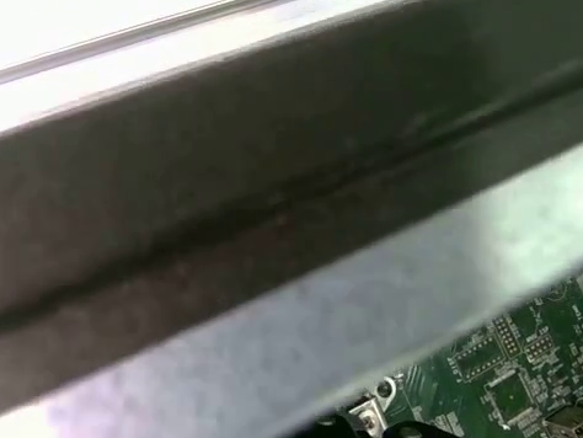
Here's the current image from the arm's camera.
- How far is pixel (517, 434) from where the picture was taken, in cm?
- about 19.4 centimetres
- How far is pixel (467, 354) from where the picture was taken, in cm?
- about 19.3 centimetres
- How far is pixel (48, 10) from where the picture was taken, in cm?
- about 19.0 centimetres
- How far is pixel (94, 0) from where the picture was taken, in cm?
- about 19.6 centimetres
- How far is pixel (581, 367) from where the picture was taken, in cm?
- about 20.6 centimetres
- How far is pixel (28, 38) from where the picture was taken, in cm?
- about 18.7 centimetres
